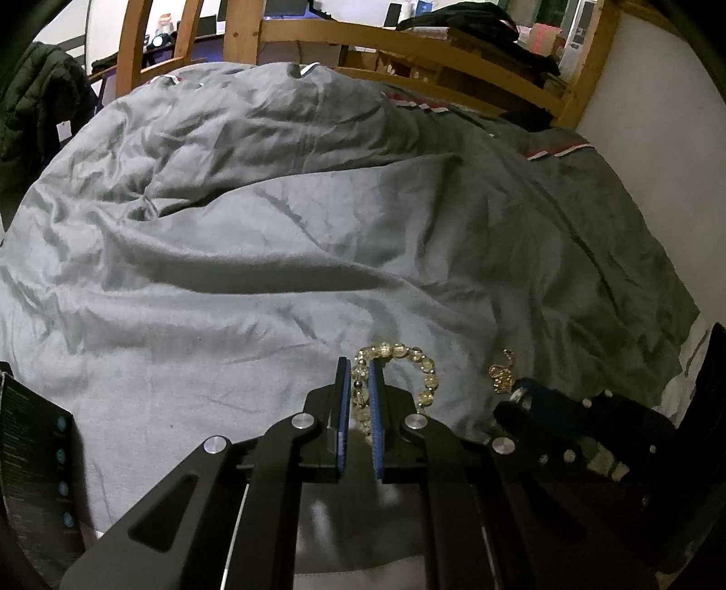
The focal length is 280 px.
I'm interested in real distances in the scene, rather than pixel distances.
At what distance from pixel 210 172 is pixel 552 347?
0.32m

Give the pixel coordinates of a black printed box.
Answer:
(36,472)

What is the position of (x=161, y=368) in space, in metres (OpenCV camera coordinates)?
(-0.113, 0.038, 0.127)

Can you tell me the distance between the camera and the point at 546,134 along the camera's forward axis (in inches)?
18.63

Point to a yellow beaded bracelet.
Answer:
(424,363)

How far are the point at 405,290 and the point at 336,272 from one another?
47 mm

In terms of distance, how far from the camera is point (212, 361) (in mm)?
137

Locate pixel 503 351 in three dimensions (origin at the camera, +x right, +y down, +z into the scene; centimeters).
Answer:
(10.4, 3.6, 18.3)

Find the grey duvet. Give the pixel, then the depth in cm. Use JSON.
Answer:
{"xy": [272, 253], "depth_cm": 15.8}

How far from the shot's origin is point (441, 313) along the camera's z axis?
0.580 feet

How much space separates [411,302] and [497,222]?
6.19 inches

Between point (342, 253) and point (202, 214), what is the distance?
118 mm

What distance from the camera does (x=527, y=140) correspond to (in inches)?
18.37

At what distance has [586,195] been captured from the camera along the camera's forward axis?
1.201 feet

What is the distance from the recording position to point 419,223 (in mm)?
218

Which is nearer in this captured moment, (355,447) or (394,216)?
(355,447)

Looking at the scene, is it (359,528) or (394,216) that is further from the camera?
(394,216)

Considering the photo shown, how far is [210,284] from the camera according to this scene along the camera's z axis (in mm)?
159

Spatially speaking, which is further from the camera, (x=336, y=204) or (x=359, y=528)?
(x=336, y=204)

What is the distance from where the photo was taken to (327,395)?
96 millimetres
